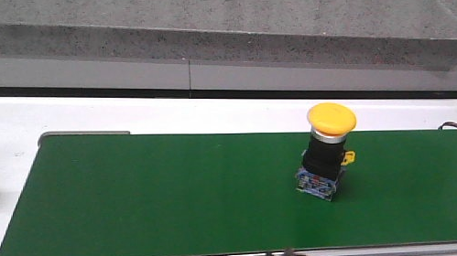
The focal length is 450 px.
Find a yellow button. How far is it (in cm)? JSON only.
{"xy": [332, 119], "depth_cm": 33.5}
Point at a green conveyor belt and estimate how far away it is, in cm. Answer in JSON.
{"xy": [106, 197], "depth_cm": 35.8}
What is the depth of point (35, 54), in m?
0.534
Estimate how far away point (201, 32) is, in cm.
54.0
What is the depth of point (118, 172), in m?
0.381
